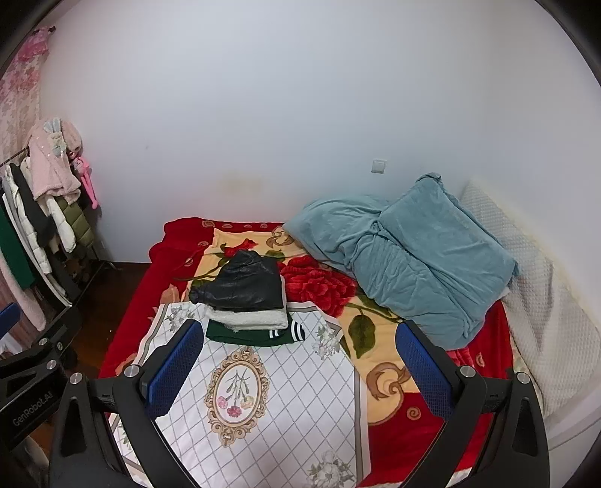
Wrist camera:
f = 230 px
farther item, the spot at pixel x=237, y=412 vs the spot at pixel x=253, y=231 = the spot at pixel x=253, y=231
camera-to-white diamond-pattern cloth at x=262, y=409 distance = 68.7 centimetres
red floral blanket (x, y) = x=319, y=285
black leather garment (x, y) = x=242, y=285
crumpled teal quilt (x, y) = x=409, y=255
